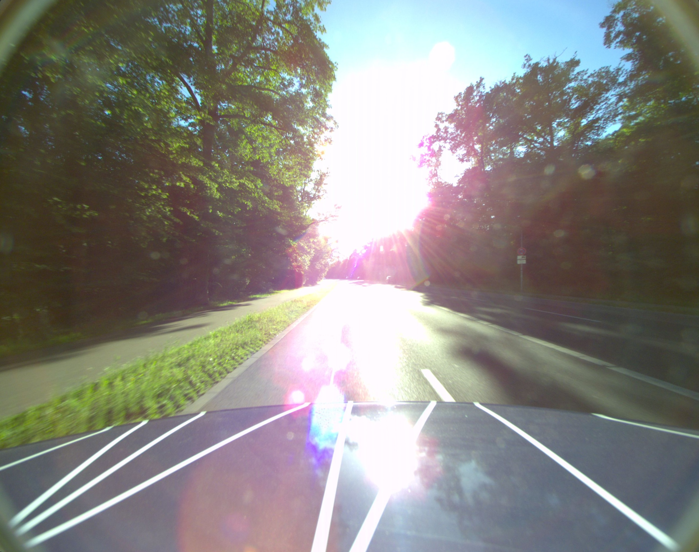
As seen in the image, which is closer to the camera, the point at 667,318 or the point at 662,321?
the point at 662,321

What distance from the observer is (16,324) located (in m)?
5.85

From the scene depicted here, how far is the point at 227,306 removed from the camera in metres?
14.2

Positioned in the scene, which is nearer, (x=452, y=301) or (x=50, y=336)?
(x=50, y=336)

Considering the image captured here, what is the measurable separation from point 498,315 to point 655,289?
11.0 metres

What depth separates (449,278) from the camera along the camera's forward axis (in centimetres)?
3978

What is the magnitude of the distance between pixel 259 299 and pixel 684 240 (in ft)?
84.6

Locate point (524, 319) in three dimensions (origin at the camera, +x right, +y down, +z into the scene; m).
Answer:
(5.99, 1.40, 8.45)

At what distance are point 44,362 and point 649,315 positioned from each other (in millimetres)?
16831

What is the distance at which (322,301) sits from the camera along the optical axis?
1698 centimetres

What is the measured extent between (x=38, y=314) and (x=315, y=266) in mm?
44447

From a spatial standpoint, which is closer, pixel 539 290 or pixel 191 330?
pixel 191 330

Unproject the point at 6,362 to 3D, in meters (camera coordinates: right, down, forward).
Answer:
(-7.13, 1.74, 5.09)

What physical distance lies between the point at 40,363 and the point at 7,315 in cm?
193

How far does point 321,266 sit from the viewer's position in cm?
5569

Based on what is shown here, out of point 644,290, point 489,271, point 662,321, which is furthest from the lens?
point 489,271

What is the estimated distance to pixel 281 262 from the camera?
93.5 feet

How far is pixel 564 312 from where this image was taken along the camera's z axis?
31.7 ft

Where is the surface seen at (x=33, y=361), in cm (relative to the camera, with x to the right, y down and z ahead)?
(-666, 175, 515)

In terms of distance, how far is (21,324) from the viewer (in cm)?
596

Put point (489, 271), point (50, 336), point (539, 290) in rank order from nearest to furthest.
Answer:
1. point (50, 336)
2. point (539, 290)
3. point (489, 271)

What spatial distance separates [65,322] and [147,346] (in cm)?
364

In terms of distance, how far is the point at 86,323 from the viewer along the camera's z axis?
775cm
